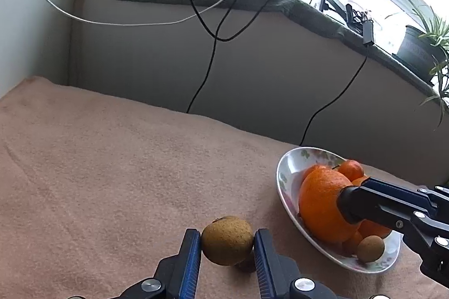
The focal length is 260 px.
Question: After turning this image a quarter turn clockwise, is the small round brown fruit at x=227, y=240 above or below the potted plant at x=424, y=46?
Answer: above

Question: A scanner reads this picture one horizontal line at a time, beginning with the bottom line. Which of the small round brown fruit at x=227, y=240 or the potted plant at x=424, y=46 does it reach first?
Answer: the small round brown fruit

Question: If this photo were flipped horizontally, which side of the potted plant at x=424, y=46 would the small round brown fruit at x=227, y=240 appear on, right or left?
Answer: right

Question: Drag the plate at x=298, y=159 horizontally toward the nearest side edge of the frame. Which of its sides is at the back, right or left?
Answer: left

